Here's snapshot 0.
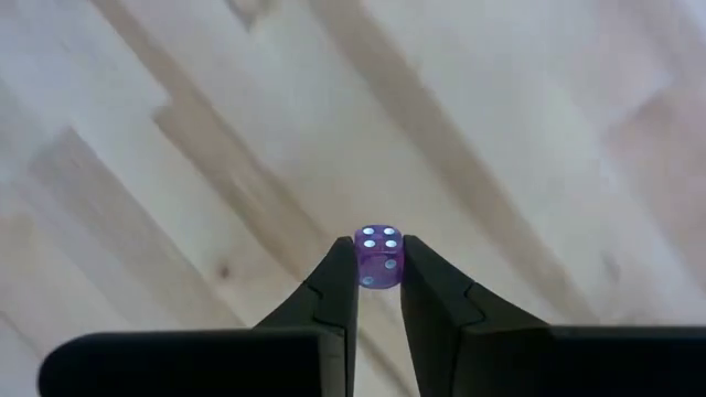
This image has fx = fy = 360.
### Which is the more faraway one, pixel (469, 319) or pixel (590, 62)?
pixel (590, 62)

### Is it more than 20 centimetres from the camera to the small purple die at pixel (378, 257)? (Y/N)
N

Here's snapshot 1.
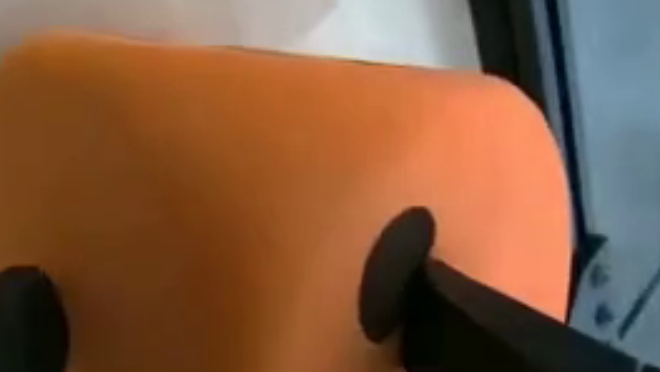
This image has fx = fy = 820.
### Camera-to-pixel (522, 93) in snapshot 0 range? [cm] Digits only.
15.1

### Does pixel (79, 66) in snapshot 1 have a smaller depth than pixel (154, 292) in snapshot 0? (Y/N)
Y

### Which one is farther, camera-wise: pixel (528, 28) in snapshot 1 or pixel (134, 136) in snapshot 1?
pixel (528, 28) in snapshot 1

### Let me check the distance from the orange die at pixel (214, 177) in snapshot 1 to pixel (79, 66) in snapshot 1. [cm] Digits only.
3.0

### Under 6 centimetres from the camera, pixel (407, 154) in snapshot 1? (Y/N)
N

